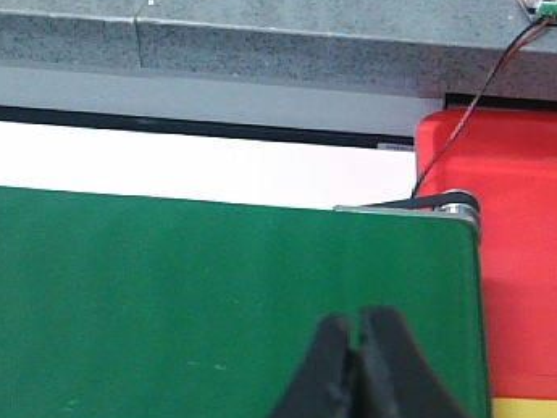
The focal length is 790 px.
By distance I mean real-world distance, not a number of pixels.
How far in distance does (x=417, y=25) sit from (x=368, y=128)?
3.56 inches

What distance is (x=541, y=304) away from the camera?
1.518ft

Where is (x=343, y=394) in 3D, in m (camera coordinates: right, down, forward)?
(0.007, 0.021, 0.090)

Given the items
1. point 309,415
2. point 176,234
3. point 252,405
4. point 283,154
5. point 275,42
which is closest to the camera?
point 309,415

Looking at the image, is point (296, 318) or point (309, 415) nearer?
point (309, 415)

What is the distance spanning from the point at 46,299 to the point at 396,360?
309 mm

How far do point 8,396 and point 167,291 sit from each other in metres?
0.080

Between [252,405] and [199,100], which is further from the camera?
[199,100]

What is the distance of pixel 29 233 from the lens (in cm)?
41.6

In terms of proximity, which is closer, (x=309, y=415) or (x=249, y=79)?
(x=309, y=415)

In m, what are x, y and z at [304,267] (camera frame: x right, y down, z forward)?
(0.013, 0.028, 0.393)

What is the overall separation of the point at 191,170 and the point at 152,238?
17.1cm

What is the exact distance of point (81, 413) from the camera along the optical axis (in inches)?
13.03

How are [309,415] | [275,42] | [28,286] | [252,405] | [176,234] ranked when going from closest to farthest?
[309,415], [252,405], [28,286], [176,234], [275,42]

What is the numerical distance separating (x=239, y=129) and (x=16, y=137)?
0.165m

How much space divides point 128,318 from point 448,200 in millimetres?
179

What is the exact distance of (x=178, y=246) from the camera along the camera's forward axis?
406 mm

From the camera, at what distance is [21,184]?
56.9cm

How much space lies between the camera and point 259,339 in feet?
1.177

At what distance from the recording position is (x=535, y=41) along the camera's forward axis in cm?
52.3

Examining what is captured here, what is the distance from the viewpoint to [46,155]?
0.595 meters

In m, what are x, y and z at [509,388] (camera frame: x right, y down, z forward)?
(0.121, 0.093, 0.414)

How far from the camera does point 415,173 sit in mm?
520
